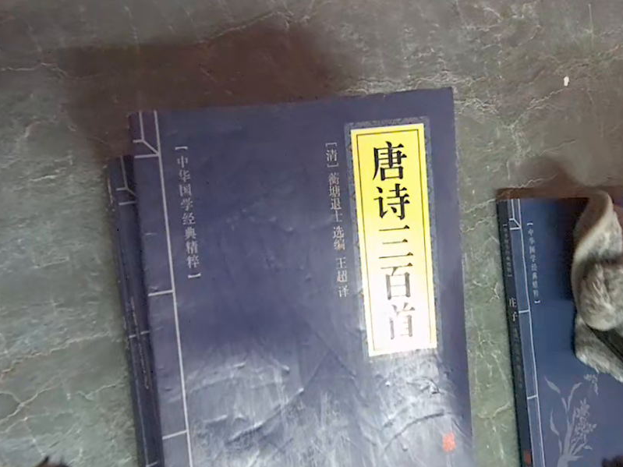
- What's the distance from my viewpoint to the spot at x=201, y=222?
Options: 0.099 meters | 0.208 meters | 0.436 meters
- 0.208 meters
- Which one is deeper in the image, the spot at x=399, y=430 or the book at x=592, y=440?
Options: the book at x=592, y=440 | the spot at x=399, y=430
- the book at x=592, y=440
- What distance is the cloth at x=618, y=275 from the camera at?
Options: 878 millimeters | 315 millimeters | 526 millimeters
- 315 millimeters
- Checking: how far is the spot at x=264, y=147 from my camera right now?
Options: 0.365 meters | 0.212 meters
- 0.212 meters
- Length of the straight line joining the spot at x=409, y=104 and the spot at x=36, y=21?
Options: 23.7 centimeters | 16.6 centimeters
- 16.6 centimeters
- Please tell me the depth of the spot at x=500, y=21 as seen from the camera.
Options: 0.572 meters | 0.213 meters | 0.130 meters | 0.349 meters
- 0.349 meters
